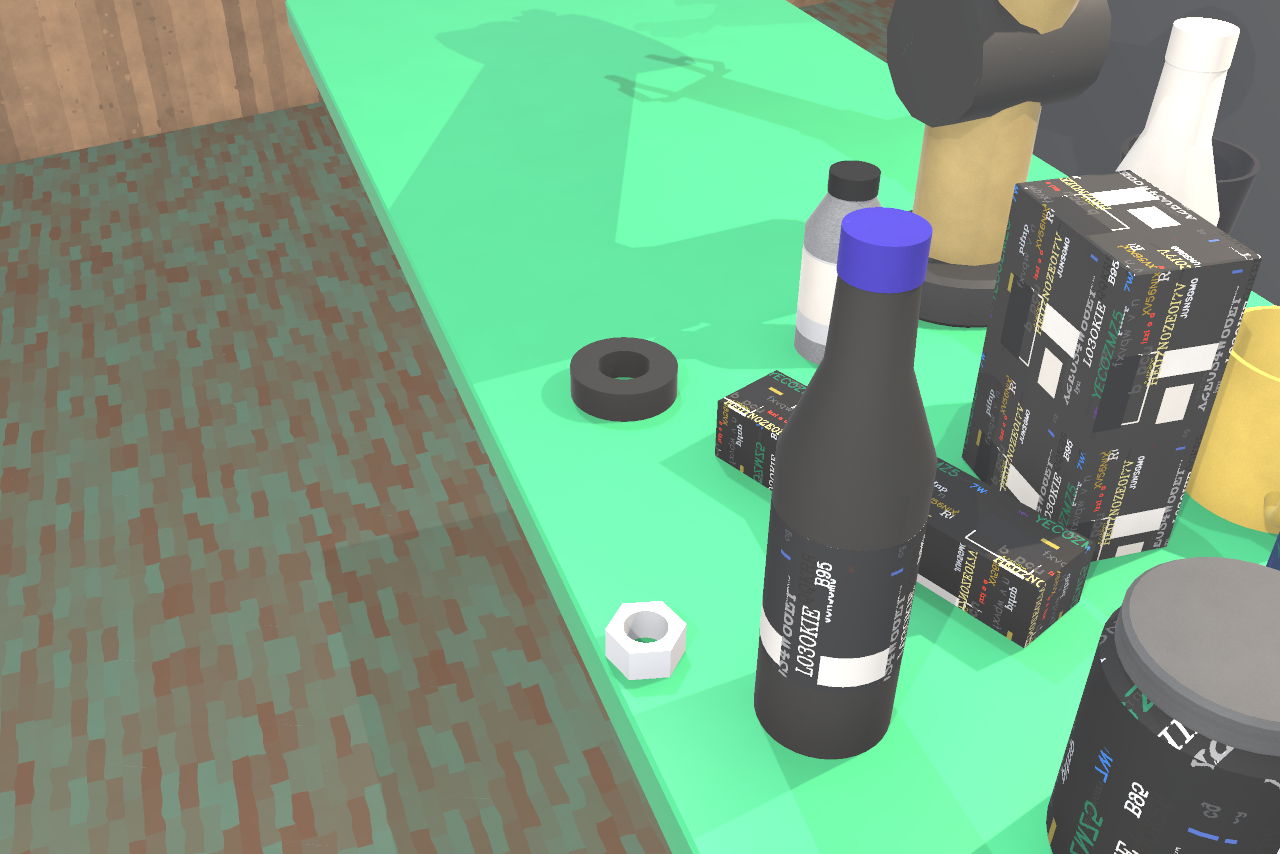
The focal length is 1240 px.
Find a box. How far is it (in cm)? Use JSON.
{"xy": [1104, 355], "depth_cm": 55.2}
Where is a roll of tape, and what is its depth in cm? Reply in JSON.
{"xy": [623, 394], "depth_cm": 71.1}
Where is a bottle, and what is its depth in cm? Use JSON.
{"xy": [850, 504], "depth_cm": 44.2}
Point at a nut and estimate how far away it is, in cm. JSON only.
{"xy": [645, 626], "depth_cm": 57.3}
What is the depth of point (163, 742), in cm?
157.8
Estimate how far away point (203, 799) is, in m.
1.507
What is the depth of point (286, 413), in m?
2.187
